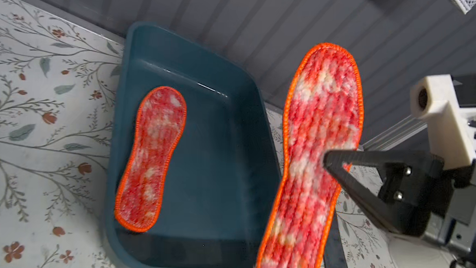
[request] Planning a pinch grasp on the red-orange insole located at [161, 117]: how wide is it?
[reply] 5.1 centimetres
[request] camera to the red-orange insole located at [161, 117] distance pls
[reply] 41.8 centimetres from the camera.
